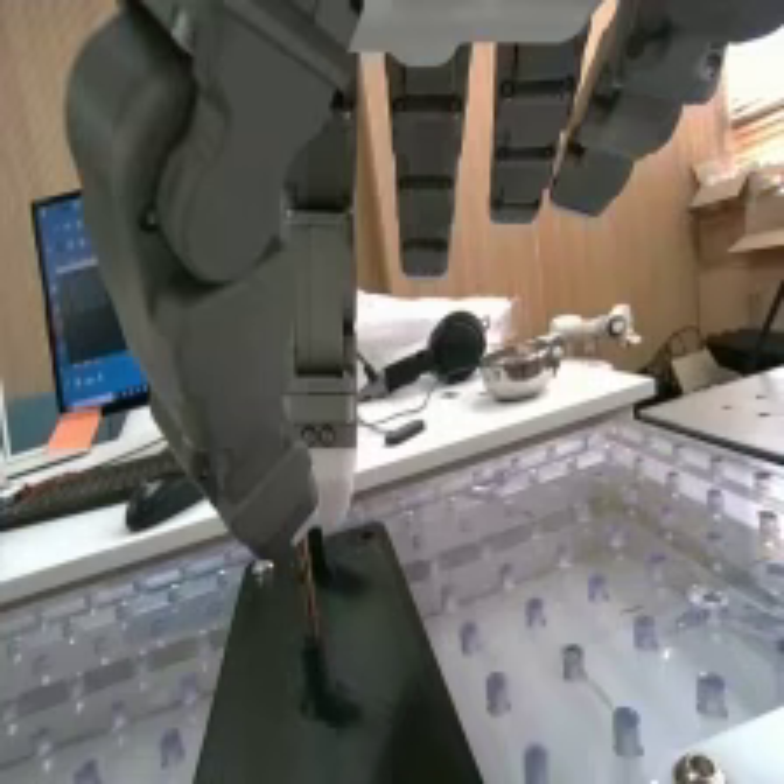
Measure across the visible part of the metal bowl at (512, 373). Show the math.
True size ≈ 11.4 cm
Endpoints: (483, 380), (558, 362)
Apparent size = √((558 − 483)² + (380 − 362)²) = 77 px
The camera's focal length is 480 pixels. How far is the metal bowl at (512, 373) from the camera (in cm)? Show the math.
Distance = focal length × true size / apparent size = 480 × 11.4 / 77 = 71.1 cm
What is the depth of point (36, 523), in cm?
68.2
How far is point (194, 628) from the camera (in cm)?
20.5
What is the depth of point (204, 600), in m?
0.224
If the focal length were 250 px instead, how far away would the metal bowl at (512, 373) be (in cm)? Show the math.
Distance = focal length × true size / apparent size = 250 × 11.4 / 77 = 37.0 cm
